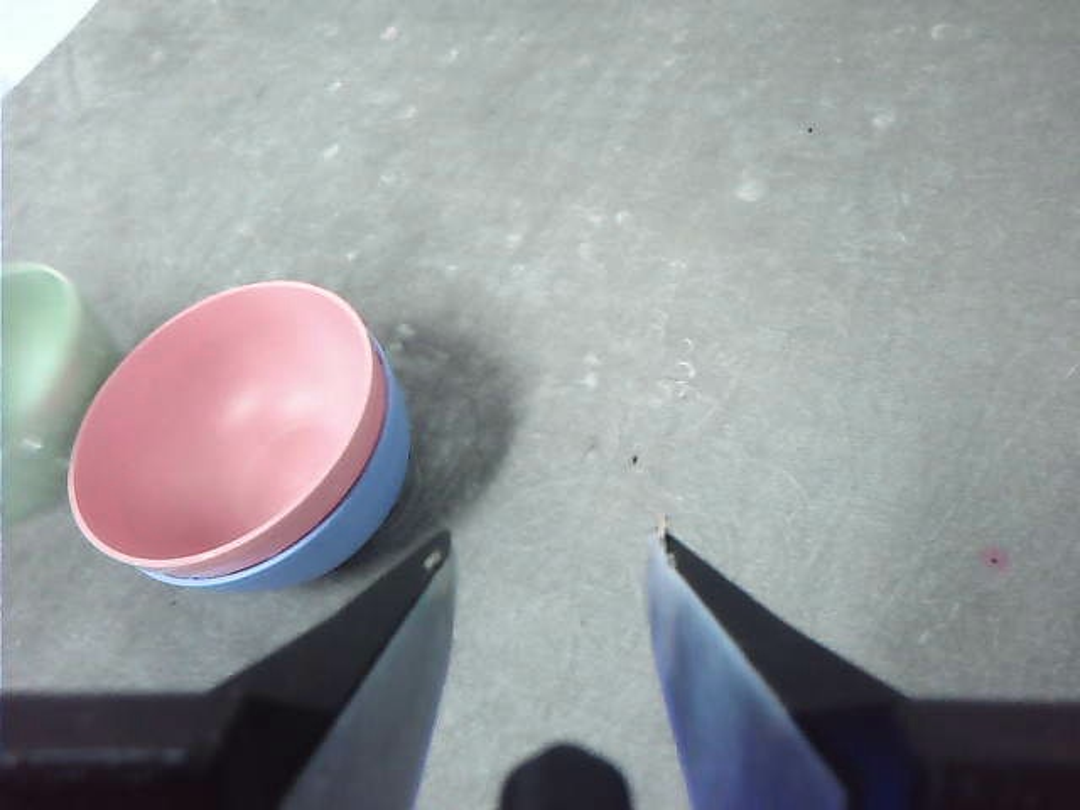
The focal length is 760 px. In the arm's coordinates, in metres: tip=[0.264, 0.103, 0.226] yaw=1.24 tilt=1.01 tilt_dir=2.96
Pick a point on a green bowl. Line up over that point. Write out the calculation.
Green bowl: pixel (58, 397)
Going straight down, the gripper lands at: (669, 777)
Error right in the image: about -0.311 m
Error up in the image: about 0.185 m
Image right, in the arm's axes = (cos(yaw), sin(yaw)) = (cos(1.24), sin(1.24)) = (0.325, 0.946)
Image up, in the arm's axes = (-sin(yaw), cos(yaw)) = (-0.946, 0.325)
Move = error right * image right + error up * image up = -0.311 * (0.325, 0.946) + 0.185 * (-0.946, 0.325) = (-0.276, -0.234) m
New position = tip + move = (0.264, 0.103) + (-0.276, -0.234) = (-0.012, -0.131) m
Length of the move = sqrt((-0.276)^2 + (-0.234)^2) = 0.362 m
Lined up before moving (within 0.02 m)? 0.362 >= 0.02, so no
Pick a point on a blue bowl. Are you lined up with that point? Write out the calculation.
Blue bowl: pixel (368, 502)
Going straight down, the gripper lands at: (669, 777)
Error right in the image: about -0.115 m
Error up in the image: about 0.099 m
Image right, in the arm's axes = (cos(yaw), sin(yaw)) = (cos(1.24), sin(1.24)) = (0.325, 0.946)
Image up, in the arm's axes = (-sin(yaw), cos(yaw)) = (-0.946, 0.325)
Move = error right * image right + error up * image up = -0.115 * (0.325, 0.946) + 0.099 * (-0.946, 0.325) = (-0.131, -0.077) m
New position = tip + move = (0.264, 0.103) + (-0.131, -0.077) = (0.133, 0.026) m
Length of the move = sqrt((-0.131)^2 + (-0.077)^2) = 0.152 m
Lined up (within 0.02 m)? 0.152 >= 0.02, so no
